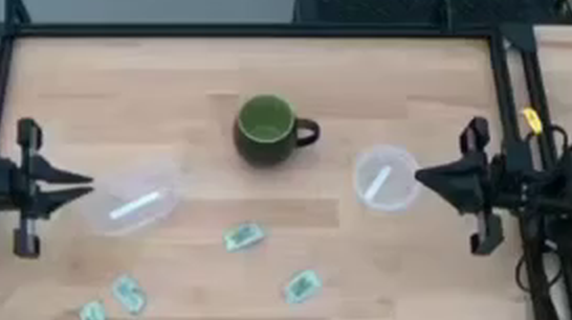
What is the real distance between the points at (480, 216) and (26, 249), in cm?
56.5
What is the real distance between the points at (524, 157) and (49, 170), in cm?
59.1
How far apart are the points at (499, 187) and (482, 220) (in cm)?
4.6
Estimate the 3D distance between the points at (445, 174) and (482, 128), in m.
0.08
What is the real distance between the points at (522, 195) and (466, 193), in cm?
7.1
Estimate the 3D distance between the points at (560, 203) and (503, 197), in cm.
7.8
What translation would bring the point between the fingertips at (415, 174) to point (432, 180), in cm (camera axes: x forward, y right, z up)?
-0.7, 1.9, -0.7
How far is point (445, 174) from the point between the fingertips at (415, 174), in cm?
3.9
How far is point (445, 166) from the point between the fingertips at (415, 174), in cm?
3.9
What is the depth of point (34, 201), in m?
0.85
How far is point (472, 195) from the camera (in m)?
0.82
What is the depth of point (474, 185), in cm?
82.1
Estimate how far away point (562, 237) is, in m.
0.91
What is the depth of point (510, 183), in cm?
80.5
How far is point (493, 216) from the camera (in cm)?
79.3
